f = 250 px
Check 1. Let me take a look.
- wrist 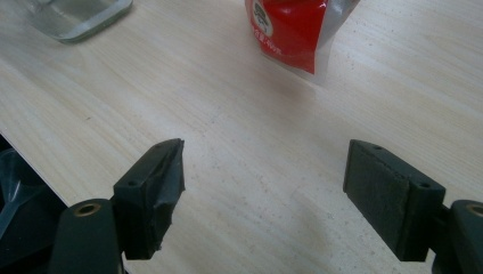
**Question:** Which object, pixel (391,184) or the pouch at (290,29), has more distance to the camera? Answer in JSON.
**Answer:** {"value": "pouch at (290,29)"}

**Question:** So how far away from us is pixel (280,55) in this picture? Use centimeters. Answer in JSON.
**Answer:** {"value_cm": 15.8}

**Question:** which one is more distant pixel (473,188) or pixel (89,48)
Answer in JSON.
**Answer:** {"value": "pixel (89,48)"}

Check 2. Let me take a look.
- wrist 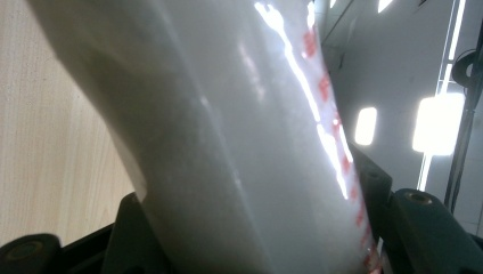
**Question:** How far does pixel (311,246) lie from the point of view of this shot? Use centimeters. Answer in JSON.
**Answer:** {"value_cm": 6.2}

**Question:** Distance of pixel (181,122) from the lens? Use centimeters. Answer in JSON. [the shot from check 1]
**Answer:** {"value_cm": 15.4}

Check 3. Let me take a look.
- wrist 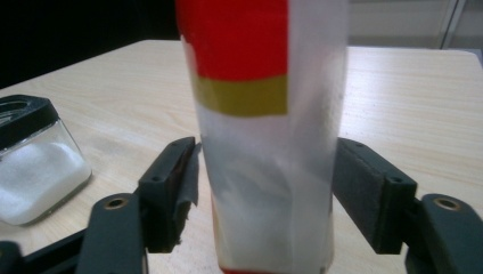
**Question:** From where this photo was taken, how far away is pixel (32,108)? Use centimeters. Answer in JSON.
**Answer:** {"value_cm": 18.6}

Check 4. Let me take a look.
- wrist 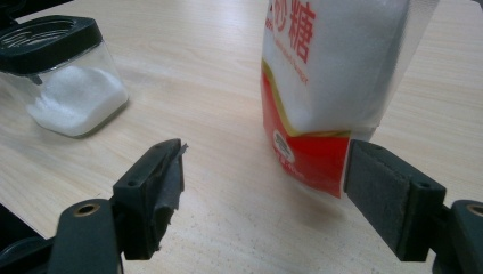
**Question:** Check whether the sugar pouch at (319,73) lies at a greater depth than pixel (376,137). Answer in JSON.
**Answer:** {"value": false}

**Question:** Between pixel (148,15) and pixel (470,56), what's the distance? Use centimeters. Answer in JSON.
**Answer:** {"value_cm": 49.0}

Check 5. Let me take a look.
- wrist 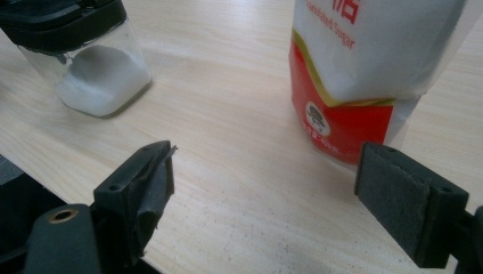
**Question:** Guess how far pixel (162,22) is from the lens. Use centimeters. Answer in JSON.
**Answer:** {"value_cm": 37.1}

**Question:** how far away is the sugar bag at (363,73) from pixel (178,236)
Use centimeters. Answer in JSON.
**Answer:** {"value_cm": 13.0}

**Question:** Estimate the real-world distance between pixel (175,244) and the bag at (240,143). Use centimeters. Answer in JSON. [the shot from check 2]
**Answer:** {"value_cm": 3.0}

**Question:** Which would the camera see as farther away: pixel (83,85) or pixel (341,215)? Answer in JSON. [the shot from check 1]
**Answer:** {"value": "pixel (83,85)"}

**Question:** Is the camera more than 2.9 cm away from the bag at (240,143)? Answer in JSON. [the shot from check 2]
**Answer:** {"value": true}

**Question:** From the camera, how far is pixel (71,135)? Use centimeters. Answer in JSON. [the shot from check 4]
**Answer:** {"value_cm": 22.3}

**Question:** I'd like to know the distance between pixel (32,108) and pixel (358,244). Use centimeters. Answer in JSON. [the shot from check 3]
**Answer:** {"value_cm": 25.2}

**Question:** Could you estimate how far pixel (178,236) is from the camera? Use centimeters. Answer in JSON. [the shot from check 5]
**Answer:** {"value_cm": 14.6}

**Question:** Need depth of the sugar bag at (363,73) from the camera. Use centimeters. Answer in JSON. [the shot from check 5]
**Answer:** {"value_cm": 10.2}

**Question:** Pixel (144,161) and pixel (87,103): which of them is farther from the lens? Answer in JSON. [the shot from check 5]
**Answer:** {"value": "pixel (87,103)"}

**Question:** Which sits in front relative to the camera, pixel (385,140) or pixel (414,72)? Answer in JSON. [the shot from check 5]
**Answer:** {"value": "pixel (414,72)"}

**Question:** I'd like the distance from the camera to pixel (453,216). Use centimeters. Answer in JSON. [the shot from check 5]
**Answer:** {"value_cm": 6.3}

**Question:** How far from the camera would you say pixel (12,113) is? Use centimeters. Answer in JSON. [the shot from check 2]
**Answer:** {"value_cm": 18.7}

